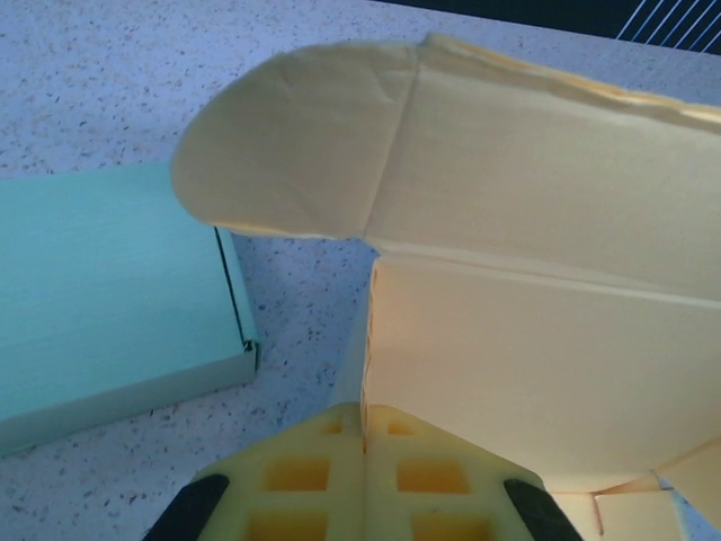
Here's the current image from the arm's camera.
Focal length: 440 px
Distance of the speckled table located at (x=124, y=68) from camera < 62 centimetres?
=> Yes.
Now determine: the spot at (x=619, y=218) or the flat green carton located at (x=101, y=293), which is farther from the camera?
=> The flat green carton located at (x=101, y=293).
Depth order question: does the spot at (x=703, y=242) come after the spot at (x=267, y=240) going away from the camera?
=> No.
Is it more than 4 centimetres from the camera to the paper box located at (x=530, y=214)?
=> Yes.
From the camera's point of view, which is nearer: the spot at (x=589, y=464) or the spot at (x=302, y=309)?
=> The spot at (x=589, y=464).
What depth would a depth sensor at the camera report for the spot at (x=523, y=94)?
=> 5.9 centimetres.
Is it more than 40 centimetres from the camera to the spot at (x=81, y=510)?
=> No.
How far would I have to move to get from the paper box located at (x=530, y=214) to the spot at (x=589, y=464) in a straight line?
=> 14.2 centimetres.
